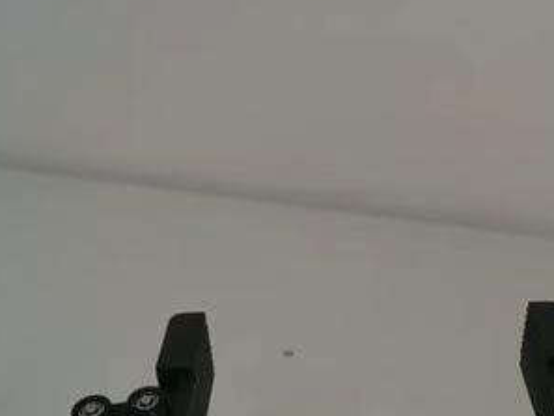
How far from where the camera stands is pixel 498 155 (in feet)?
1.48

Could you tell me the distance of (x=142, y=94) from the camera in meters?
0.51

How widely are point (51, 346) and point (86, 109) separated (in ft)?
0.64

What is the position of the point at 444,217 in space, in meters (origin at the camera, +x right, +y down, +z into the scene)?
(0.114, 0.006, 0.491)

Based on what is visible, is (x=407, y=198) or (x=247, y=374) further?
(x=407, y=198)

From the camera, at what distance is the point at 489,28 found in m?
0.41

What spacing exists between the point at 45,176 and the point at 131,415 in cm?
44.8

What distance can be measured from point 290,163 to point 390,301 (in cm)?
12.4

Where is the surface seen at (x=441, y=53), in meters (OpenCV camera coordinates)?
(0.097, -0.091, 0.427)

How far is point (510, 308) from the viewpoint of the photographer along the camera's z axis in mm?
426

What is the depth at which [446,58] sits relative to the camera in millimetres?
428

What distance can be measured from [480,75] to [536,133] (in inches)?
2.01

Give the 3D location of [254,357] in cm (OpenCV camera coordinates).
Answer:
(-1.2, 8.1, 39.7)

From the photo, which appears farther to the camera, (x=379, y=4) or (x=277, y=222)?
(x=277, y=222)

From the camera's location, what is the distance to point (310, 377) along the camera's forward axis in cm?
38.3

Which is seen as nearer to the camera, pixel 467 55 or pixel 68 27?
pixel 467 55

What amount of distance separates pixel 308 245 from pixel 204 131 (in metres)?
0.11

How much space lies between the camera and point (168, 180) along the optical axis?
21.47 inches

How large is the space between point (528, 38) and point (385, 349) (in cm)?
19.4

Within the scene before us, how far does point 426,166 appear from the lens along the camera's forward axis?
471mm

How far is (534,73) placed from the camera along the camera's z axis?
1.370ft
